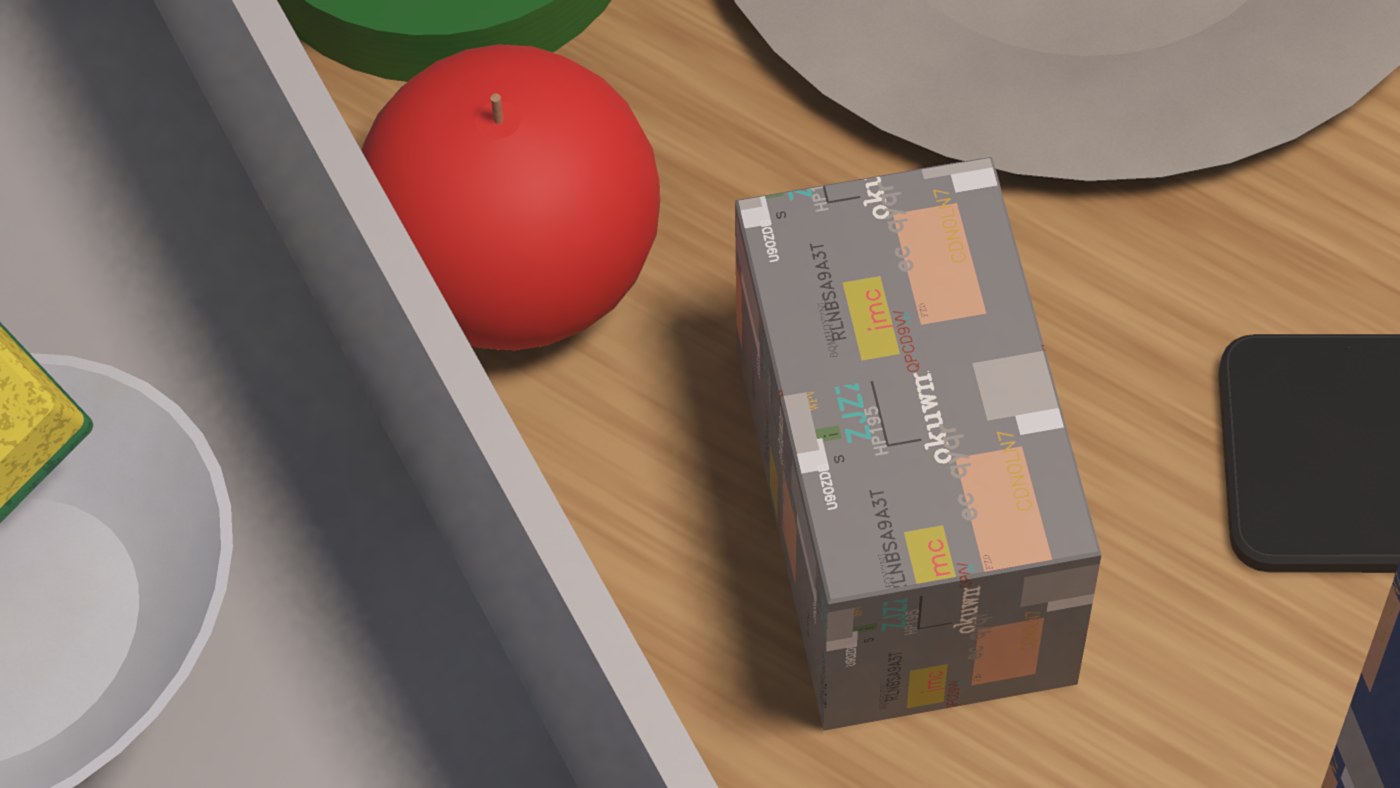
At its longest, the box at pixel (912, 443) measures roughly 13.6 centimetres.
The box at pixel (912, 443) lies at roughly 86.4 centimetres from the camera.
